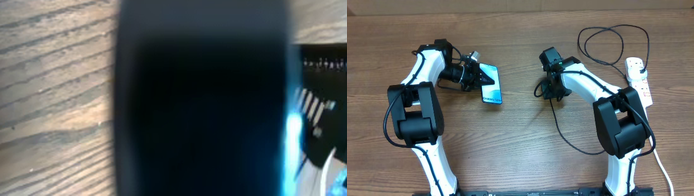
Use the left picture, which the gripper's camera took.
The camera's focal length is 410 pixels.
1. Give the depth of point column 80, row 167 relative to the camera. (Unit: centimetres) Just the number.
17.5
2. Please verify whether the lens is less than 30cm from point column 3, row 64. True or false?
True.
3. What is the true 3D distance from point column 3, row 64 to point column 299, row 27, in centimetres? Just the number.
26.3
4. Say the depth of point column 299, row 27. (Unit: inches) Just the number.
13.2
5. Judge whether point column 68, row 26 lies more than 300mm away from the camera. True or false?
False.
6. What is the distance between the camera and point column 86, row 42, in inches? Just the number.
6.1
